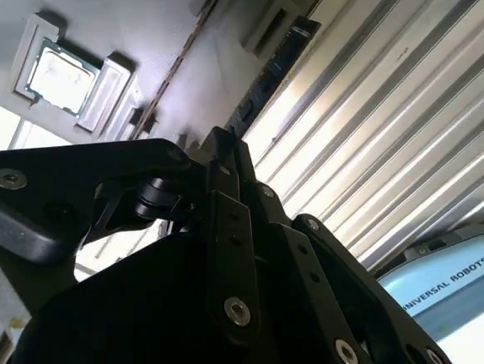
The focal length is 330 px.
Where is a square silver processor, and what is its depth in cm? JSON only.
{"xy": [63, 78], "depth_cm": 20.5}
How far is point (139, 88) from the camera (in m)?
0.22
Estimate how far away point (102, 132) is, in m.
0.23
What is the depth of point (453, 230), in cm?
28.4
